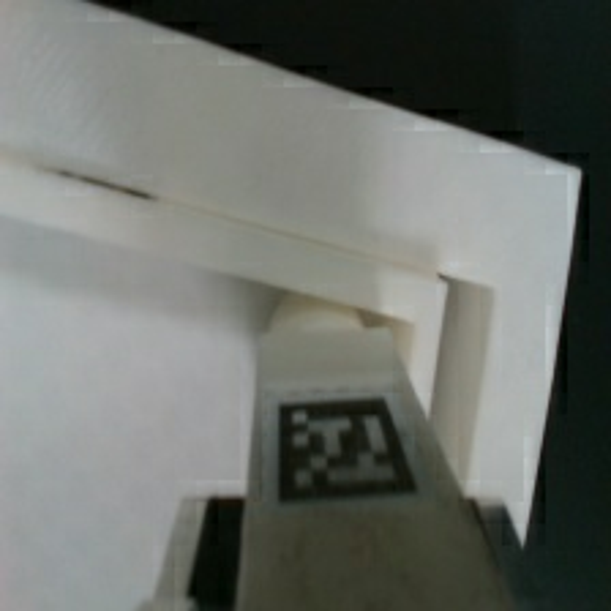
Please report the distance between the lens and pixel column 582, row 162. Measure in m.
0.138 m

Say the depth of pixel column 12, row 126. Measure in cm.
9.1 cm

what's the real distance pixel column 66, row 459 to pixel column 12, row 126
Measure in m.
0.060 m

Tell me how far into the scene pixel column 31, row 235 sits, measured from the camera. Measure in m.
0.118 m

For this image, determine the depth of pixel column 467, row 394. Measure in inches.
4.7 in

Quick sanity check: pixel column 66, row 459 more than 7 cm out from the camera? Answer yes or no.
Yes

